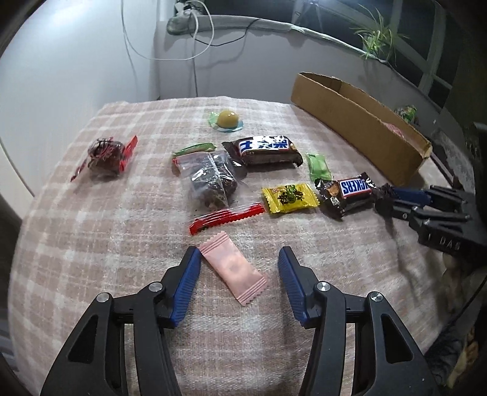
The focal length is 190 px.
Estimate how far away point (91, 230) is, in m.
0.115
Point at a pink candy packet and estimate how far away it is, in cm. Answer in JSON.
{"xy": [232, 271], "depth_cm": 10.8}
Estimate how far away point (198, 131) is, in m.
0.210
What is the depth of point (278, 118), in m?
0.252
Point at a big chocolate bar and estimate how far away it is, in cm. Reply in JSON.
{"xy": [268, 149], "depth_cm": 16.7}
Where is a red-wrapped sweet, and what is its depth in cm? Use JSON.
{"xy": [104, 156], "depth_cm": 13.8}
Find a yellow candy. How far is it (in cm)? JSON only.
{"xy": [289, 197], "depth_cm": 14.7}
